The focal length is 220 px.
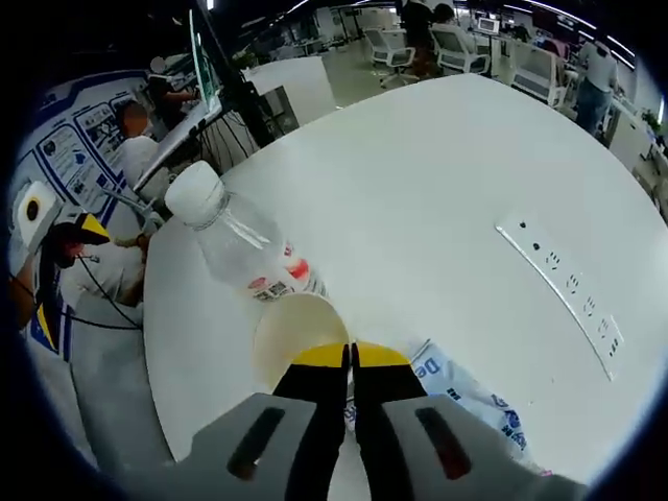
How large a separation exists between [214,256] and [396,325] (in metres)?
0.165

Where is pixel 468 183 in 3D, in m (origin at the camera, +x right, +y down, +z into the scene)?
(0.170, -0.083, 0.267)

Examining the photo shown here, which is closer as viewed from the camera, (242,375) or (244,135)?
(242,375)

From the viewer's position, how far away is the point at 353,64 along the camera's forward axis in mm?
3446

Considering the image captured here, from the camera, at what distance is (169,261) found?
0.335 m

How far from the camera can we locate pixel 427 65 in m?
2.120

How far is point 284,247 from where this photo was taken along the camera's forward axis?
142mm

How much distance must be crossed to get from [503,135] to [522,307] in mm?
338

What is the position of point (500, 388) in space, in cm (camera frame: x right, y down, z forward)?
(14.2, 13.5, 13.1)

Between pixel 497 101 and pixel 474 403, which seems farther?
pixel 497 101

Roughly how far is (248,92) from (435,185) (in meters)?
0.509

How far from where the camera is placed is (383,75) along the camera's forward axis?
2694mm

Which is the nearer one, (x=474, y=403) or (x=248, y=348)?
(x=474, y=403)

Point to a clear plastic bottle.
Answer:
(235, 245)

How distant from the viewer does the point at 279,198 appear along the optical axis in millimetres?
337

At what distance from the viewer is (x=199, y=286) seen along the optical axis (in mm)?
280

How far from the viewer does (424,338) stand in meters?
0.181

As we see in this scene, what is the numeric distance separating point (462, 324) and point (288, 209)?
27.2cm
